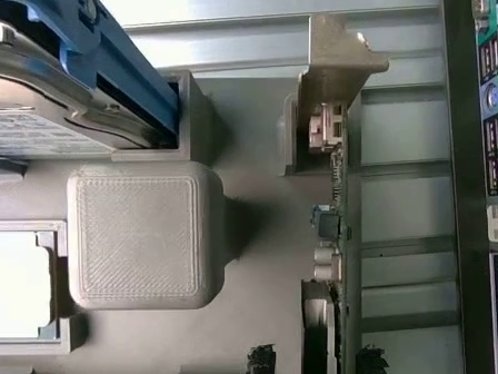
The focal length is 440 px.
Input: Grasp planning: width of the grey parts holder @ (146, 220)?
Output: 3.0 cm.
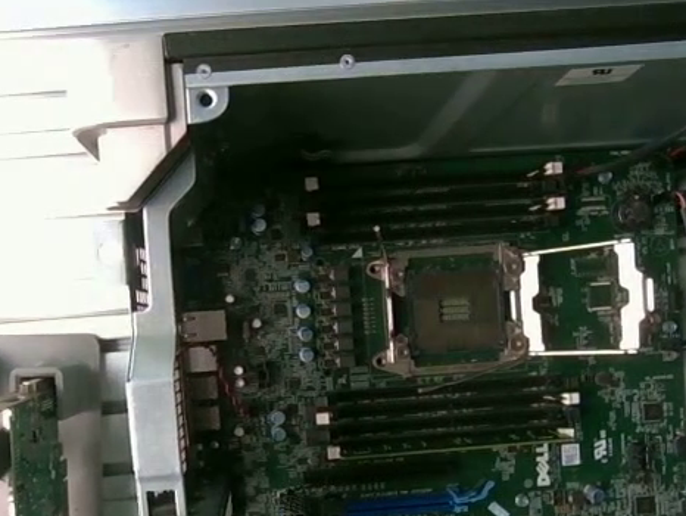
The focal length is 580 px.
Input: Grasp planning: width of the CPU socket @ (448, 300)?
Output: 8.1 cm.
